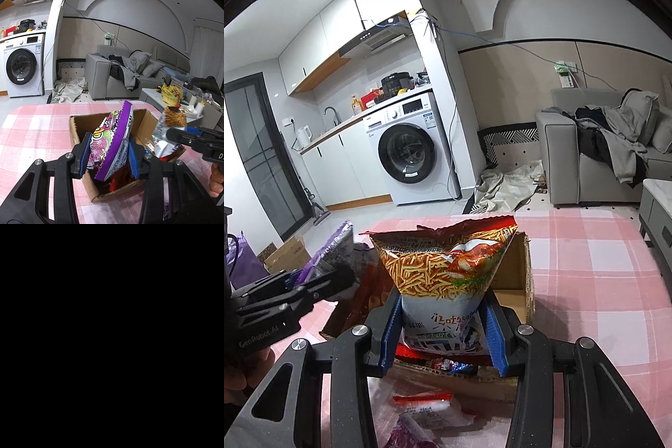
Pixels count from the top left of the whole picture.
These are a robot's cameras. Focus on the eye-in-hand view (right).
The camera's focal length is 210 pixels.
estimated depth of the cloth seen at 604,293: 24.5 centimeters
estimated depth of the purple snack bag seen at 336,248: 18.8 centimeters
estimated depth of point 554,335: 22.4 centimeters
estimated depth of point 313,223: 276.7 centimeters
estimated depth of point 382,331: 7.4 centimeters
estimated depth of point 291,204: 256.6 centimeters
